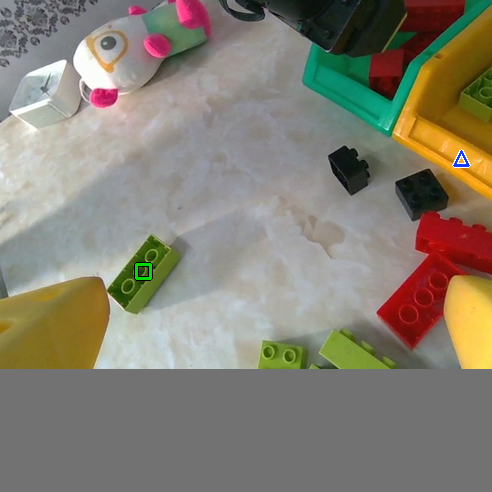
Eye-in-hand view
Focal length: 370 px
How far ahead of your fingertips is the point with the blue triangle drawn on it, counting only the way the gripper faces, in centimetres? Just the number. 19
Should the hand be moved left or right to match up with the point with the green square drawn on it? left
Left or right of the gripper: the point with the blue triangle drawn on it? right
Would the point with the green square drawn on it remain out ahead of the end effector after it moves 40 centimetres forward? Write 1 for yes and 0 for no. 0
